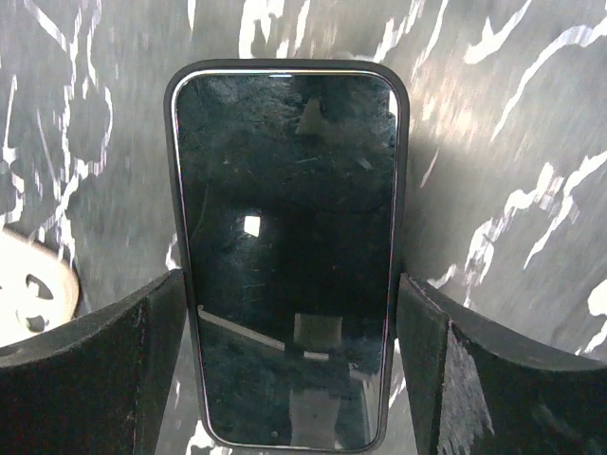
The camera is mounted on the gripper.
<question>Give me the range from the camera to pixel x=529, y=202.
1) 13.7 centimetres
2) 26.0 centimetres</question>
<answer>1</answer>
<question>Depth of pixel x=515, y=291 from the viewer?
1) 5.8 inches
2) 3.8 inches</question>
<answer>1</answer>
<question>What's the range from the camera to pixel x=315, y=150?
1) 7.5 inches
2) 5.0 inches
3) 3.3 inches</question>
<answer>2</answer>
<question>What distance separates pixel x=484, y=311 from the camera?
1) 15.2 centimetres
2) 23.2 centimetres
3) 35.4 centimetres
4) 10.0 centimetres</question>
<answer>1</answer>
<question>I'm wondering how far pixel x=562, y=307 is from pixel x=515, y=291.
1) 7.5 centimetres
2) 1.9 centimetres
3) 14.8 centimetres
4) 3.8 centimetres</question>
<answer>2</answer>
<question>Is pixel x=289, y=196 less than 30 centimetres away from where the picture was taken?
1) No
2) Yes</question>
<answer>2</answer>
